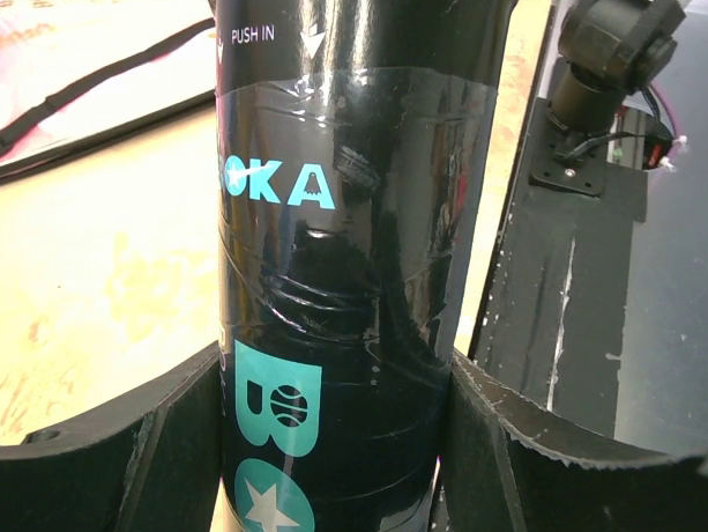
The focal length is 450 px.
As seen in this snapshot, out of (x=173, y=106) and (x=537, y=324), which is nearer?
(x=537, y=324)

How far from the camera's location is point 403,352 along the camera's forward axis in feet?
0.302

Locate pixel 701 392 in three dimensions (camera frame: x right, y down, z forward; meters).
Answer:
(0.269, 0.098, 0.339)

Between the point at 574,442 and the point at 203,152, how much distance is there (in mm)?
471

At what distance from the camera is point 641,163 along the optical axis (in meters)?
0.454

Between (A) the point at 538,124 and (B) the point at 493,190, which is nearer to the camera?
(B) the point at 493,190

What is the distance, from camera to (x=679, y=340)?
0.360 m

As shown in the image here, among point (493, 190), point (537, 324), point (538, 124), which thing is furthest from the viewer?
point (538, 124)

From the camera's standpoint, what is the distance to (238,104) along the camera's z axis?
85mm

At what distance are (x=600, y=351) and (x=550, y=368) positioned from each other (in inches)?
1.79

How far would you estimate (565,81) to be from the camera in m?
0.440

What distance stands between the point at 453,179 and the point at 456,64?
0.81 inches

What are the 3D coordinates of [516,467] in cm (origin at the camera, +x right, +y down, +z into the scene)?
(2.5, 3.1, 6.7)

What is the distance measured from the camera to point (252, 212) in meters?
0.088

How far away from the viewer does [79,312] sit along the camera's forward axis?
1.264 feet

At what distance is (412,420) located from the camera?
0.323ft

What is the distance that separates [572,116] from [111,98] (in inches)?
18.64

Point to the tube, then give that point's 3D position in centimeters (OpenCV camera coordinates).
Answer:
[341,223], at (-0.2, -0.8, 8.3)
